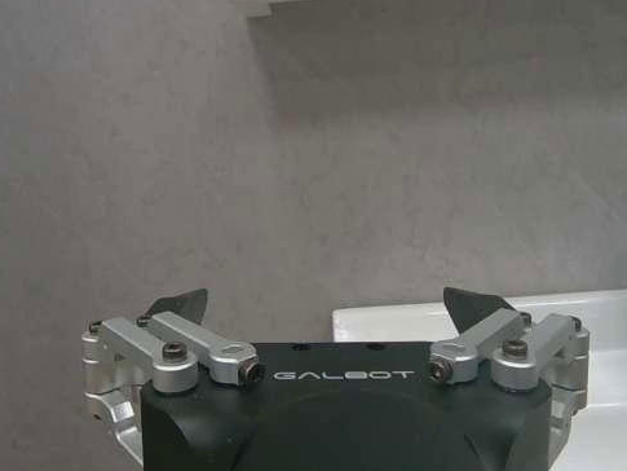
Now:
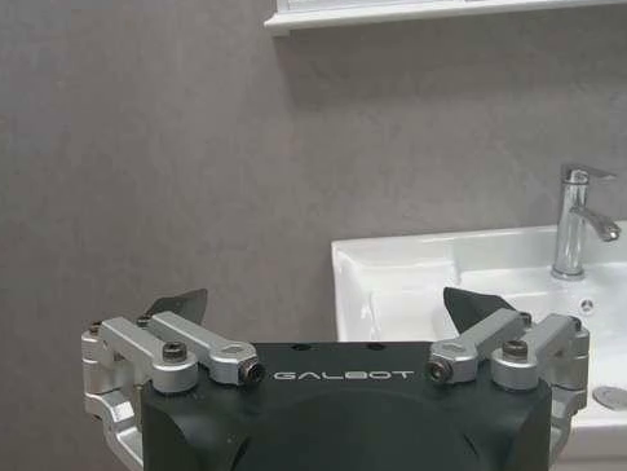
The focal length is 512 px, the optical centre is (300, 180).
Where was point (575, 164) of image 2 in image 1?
out of view
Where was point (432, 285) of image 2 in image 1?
hidden
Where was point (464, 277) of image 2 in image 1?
hidden
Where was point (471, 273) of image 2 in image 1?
hidden
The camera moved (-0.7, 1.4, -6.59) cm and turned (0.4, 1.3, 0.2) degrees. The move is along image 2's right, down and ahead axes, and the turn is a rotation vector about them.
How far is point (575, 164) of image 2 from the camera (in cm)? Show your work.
Match in image 1: out of view, so can't triangulate
Depth ≈ 20.3 cm
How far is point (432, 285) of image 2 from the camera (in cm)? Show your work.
Match in image 1: hidden, so can't triangulate
Depth ≈ 20.6 cm
